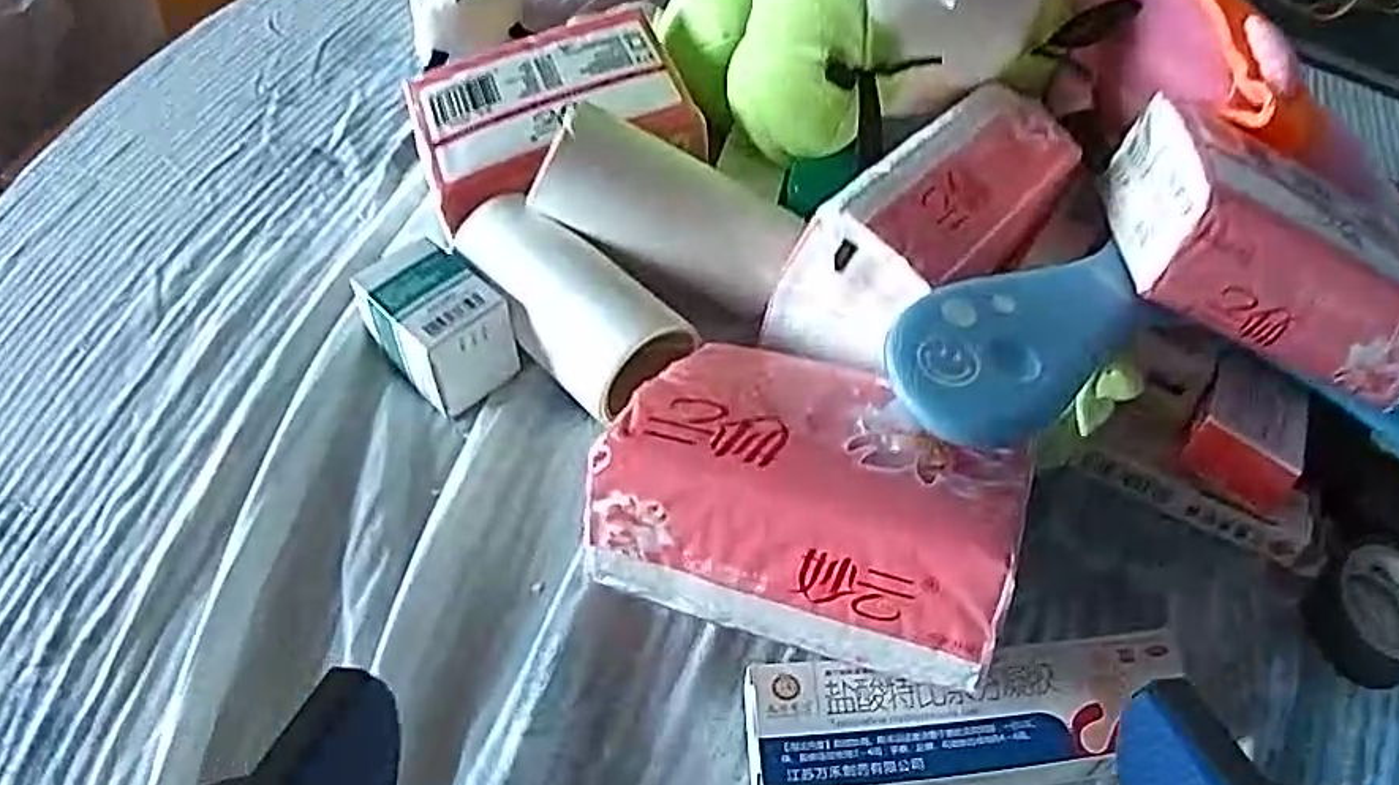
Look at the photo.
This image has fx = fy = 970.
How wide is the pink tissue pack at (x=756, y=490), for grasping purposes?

11.2 centimetres

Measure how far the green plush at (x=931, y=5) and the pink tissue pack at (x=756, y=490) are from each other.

18.4 centimetres

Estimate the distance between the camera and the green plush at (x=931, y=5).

31.1 centimetres

